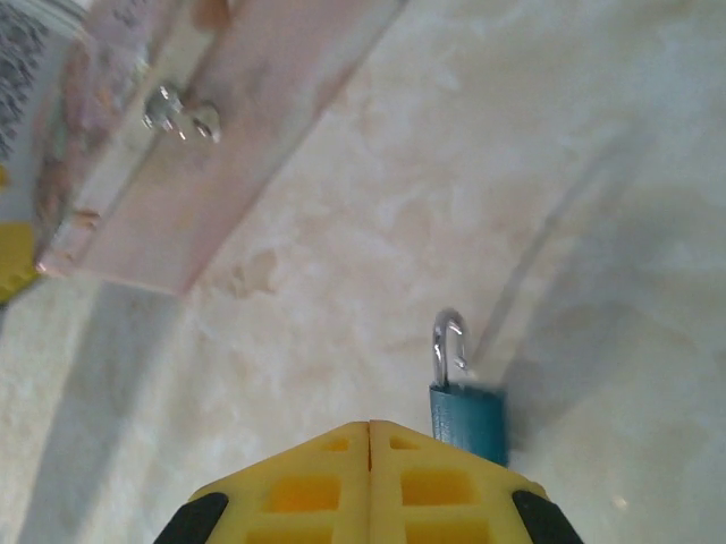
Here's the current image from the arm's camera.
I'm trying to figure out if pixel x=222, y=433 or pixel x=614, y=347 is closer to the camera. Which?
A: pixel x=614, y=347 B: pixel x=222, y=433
A: pixel x=614, y=347
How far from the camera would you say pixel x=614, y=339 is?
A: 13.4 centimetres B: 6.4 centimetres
A: 13.4 centimetres
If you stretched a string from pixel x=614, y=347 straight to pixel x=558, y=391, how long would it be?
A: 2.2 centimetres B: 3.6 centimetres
A: 2.2 centimetres
